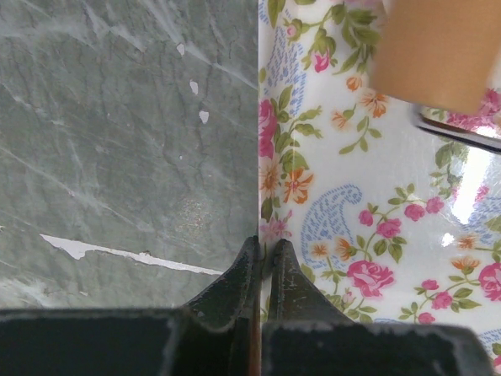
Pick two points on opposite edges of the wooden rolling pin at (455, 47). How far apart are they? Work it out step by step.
Actual span ~ 2.8 cm
Edge pixels: (384, 27), (497, 60)
Apparent span = sqrt((497 - 384)**2 + (60 - 27)**2) = 118 px
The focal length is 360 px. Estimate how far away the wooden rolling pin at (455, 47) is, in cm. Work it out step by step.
Depth = focal length * actual span / apparent span = 360 * 2.8 / 118 = 8.5 cm
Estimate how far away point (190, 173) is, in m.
0.145
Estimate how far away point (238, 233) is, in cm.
15.5
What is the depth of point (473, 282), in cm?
15.0
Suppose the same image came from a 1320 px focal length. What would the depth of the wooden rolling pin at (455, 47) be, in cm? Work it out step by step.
Depth = focal length * actual span / apparent span = 1320 * 2.8 / 118 = 31.3 cm
